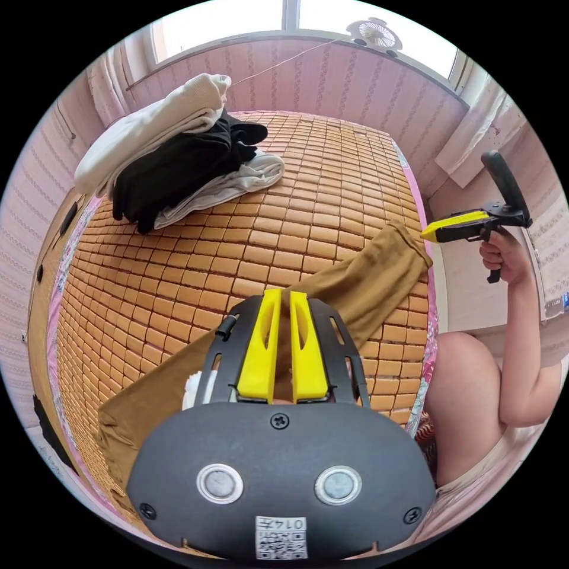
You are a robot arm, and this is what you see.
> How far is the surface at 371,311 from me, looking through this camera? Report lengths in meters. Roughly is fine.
Maybe 0.22 meters.
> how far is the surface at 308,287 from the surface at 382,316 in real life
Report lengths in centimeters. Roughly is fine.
I get 12 centimeters.
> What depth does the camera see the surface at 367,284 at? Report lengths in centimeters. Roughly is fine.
The surface at 367,284 sits about 23 centimeters away.
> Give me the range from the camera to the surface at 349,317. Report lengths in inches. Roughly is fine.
Approximately 8 inches.
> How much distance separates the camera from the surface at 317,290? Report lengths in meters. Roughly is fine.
Depth: 0.22 meters.
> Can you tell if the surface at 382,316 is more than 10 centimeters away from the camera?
yes
